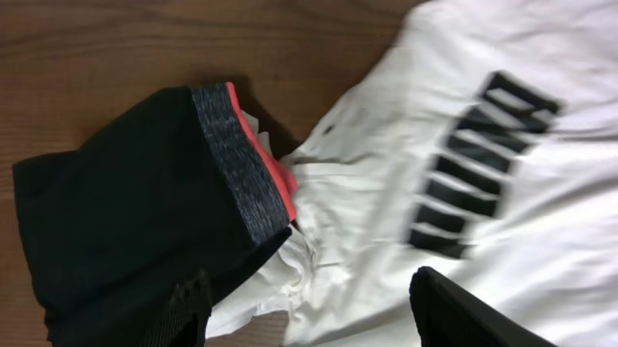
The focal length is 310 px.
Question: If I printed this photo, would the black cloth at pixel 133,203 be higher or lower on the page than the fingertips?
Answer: The black cloth at pixel 133,203 is higher in the photo.

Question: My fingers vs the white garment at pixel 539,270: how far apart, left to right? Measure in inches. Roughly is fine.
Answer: Laterally, the white garment at pixel 539,270 lies away from the gripper tips by 9in to the right.

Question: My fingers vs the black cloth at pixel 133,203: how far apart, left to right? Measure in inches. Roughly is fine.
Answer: Laterally, the black cloth at pixel 133,203 lies away from the gripper tips by 6in to the left.

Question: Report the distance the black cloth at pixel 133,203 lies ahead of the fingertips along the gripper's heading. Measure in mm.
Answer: In the gripper's forward direction, the gap from the tips to the black cloth at pixel 133,203 measures 153mm.

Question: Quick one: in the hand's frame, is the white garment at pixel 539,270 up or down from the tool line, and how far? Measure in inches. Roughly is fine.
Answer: The up/down move of the end effector in its own frame that lines it up with the white garment at pixel 539,270 is 6in down.

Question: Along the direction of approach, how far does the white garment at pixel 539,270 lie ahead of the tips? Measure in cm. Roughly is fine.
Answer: Along the gripper's pointing direction, the white garment at pixel 539,270 lies ahead of the fingertips by 17cm.

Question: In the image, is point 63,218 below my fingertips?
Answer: No.

